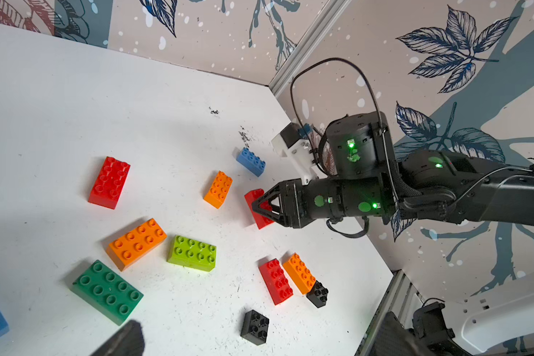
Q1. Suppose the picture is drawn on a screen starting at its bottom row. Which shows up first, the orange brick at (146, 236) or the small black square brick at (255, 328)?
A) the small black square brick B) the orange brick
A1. A)

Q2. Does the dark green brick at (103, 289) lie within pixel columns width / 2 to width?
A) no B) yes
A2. A)

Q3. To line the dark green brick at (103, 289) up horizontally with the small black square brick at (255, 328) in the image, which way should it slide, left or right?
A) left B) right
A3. B)

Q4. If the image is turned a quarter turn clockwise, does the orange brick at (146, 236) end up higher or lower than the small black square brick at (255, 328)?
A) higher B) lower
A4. A)

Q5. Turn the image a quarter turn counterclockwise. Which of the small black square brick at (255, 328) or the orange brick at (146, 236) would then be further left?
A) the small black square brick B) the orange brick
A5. B)

